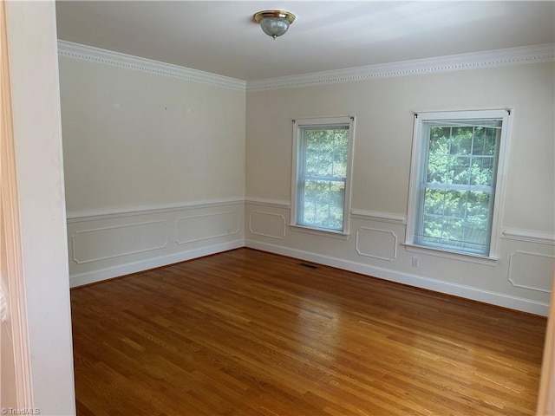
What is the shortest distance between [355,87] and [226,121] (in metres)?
1.88

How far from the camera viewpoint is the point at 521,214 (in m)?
3.68

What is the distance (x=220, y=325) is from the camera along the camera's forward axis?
10.8ft

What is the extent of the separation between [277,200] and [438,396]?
3.54 meters

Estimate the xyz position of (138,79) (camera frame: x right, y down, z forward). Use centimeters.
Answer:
(-160, -148, 441)

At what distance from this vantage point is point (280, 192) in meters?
5.50

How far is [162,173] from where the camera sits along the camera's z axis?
4789mm

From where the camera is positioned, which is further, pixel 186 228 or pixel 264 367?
pixel 186 228

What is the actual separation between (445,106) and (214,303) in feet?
10.3

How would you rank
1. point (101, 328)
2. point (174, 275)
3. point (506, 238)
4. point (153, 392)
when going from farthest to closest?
point (174, 275) > point (506, 238) > point (101, 328) > point (153, 392)

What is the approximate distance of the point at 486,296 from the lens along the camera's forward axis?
3.95m

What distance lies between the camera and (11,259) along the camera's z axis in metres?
1.27

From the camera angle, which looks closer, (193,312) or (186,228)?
(193,312)

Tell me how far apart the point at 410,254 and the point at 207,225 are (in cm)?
276

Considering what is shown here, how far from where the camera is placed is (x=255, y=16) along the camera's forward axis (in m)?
2.88

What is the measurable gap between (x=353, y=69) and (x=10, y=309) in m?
4.21

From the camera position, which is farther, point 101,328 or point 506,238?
point 506,238

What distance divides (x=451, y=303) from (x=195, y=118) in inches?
149

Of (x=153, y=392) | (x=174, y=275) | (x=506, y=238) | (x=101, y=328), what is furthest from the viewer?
(x=174, y=275)

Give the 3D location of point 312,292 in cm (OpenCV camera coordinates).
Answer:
(38, 92, 417)

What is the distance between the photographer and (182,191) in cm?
505

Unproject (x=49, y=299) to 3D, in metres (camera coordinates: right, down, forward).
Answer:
(-0.77, 0.31, 1.30)

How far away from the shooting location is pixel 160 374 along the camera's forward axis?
8.38 ft
